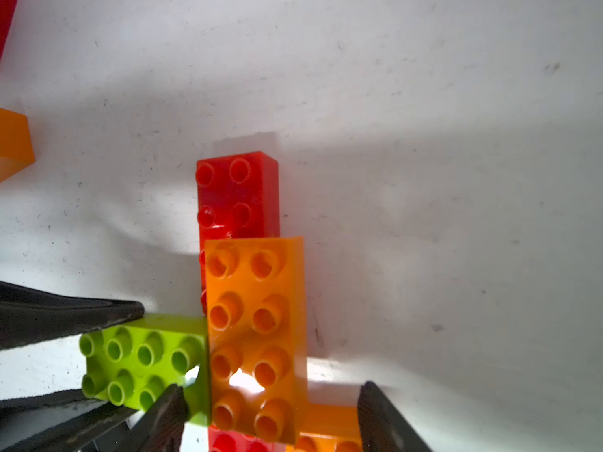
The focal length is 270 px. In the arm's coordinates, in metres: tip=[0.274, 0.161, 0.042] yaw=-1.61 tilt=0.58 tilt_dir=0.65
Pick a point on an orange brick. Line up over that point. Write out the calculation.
Orange brick: at (256, 316)
Spot straight below the gripper: (274, 396)
Offset right in the image ≈ -0.003 m
Offset up in the image ≈ 0.028 m
Image right, in the arm's axes = (cos(yaw), sin(yaw)) = (cos(-1.61), sin(-1.61)) = (-0.039, -0.999)
Image up, in the arm's axes = (-sin(yaw), cos(yaw)) = (0.999, -0.039)
Move = offset right × image right + offset up × image up = -0.003 × (-0.039, -0.999) + 0.028 × (0.999, -0.039) = (0.028, 0.002) m
New position = tip + move = (0.274, 0.161) + (0.028, 0.002) = (0.302, 0.163) m
Length of the move = √(0.028² + 0.002²) = 0.028 m
Lined up already (within 0.02 m)? 0.028 ≥ 0.02, so no
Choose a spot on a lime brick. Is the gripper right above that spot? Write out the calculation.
Lime brick: at (143, 359)
Spot straight below the gripper: (274, 396)
Offset right in the image ≈ -0.051 m
Offset up in the image ≈ 0.007 m
Image right, in the arm's axes = (cos(yaw), sin(yaw)) = (cos(-1.61), sin(-1.61)) = (-0.039, -0.999)
Image up, in the arm's axes = (-sin(yaw), cos(yaw)) = (0.999, -0.039)
Move = offset right × image right + offset up × image up = -0.051 × (-0.039, -0.999) + 0.007 × (0.999, -0.039) = (0.009, 0.051) m
New position = tip + move = (0.274, 0.161) + (0.009, 0.051) = (0.283, 0.212) m
Length of the move = √(0.009² + 0.051²) = 0.052 m
Lined up (within 0.02 m)? 0.052 ≥ 0.02, so no
